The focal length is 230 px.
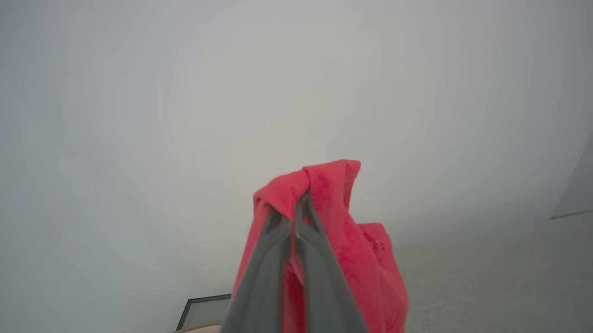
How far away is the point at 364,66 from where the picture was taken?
435 mm

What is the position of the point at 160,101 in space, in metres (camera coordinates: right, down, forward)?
(-0.274, -0.116, 0.453)

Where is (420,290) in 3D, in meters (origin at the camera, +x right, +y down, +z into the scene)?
(0.229, 0.242, 0.405)

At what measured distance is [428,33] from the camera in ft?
1.334

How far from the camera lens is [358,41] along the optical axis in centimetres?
41.3

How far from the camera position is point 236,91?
0.452 m

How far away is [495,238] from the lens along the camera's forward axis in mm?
452

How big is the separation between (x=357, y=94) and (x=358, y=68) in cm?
5.0

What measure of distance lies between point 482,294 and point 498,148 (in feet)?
1.133

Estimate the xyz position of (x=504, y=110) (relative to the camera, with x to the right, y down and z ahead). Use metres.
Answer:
(0.461, -0.108, 0.480)

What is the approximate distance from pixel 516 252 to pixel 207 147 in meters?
0.668

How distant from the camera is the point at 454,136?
0.511 m

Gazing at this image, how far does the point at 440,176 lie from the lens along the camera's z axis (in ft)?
1.847

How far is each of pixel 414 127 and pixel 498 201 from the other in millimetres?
349

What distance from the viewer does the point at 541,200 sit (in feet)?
2.012

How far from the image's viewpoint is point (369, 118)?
0.487 m

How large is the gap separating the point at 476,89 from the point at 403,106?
152mm

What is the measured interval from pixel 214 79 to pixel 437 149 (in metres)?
0.517
